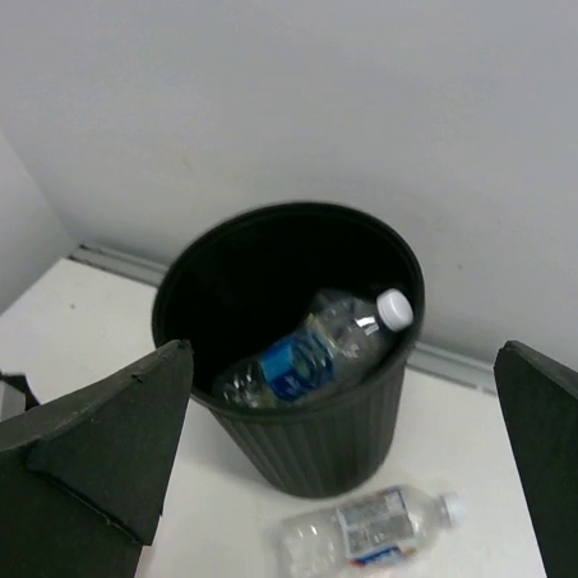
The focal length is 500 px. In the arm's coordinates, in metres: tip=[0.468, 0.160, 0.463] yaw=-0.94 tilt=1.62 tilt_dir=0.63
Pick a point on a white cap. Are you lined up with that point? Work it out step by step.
White cap: at (396, 310)
Where the gripper would land, going straight down: below the picture
Error right in the picture ≈ 0.027 m
Error up in the picture ≈ 0.177 m
Picture right, in the arm's axes = (cos(yaw), sin(yaw)) = (cos(-0.94), sin(-0.94)) = (0.590, -0.808)
Picture up, in the arm's axes = (-sin(yaw), cos(yaw)) = (0.808, 0.590)
Move = error right × picture right + error up × picture up = 0.027 × (0.590, -0.808) + 0.177 × (0.808, 0.590) = (0.159, 0.083) m
New position = tip + move = (0.468, 0.160) + (0.159, 0.083) = (0.627, 0.243) m
Distance to move = √(0.159² + 0.083²) = 0.179 m
Lined up (within 0.02 m)? 0.179 ≥ 0.02, so no
